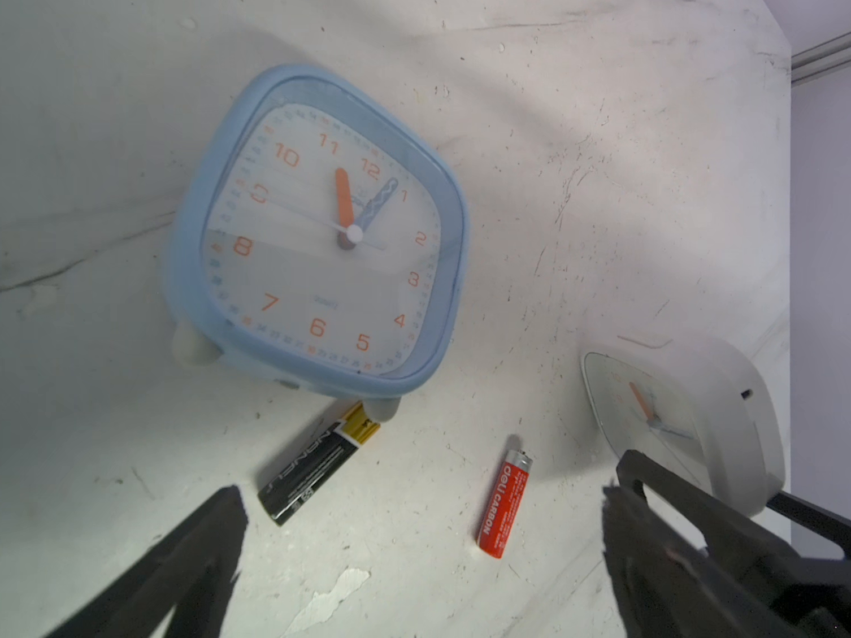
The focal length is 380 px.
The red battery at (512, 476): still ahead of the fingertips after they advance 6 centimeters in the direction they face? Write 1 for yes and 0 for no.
1

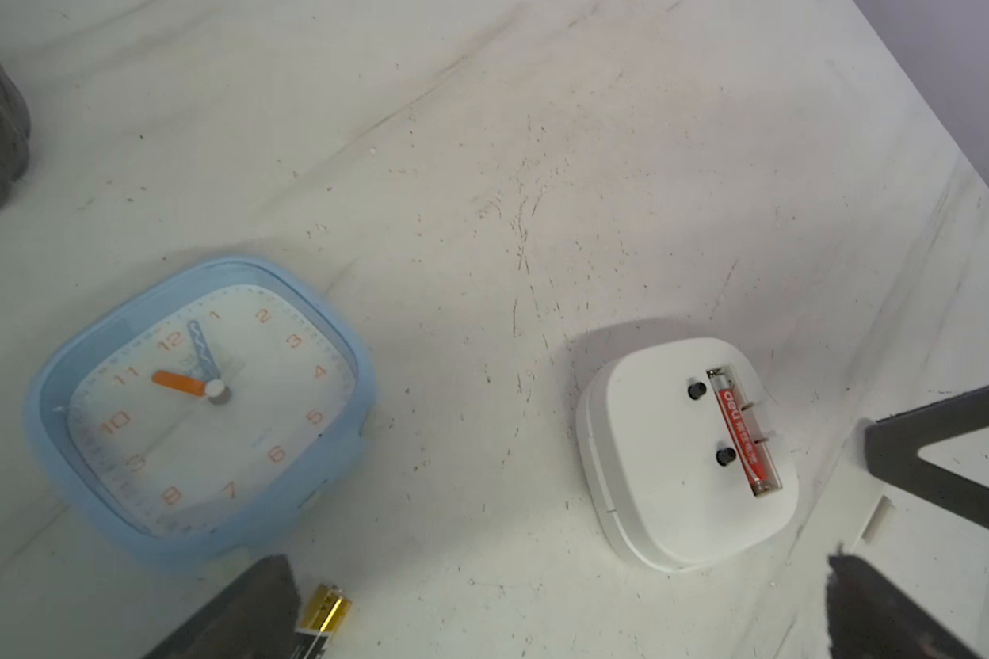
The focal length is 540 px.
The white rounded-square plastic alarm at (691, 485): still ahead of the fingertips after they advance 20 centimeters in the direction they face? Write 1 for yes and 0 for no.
0

